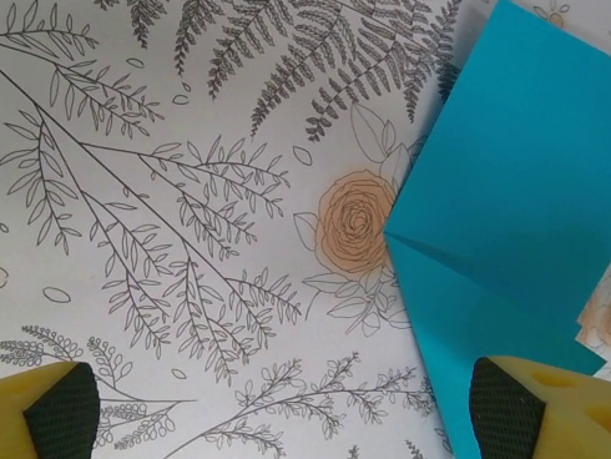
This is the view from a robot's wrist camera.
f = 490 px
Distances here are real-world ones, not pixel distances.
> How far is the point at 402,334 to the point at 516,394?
roughly 12.7 cm
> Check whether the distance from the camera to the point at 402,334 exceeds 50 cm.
no
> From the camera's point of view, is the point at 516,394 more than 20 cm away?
no
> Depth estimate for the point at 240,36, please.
roughly 15.2 cm
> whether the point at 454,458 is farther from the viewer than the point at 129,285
yes
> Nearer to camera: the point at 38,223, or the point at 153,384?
the point at 38,223
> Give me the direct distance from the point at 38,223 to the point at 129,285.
roughly 3.2 cm
